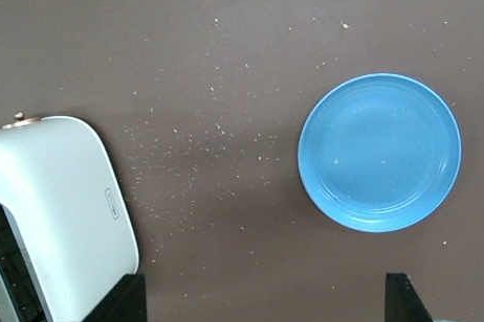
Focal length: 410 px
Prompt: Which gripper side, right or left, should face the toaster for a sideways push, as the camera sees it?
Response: left

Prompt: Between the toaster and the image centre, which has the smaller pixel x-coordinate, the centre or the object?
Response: the object

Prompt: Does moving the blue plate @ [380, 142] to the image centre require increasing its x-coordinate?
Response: no

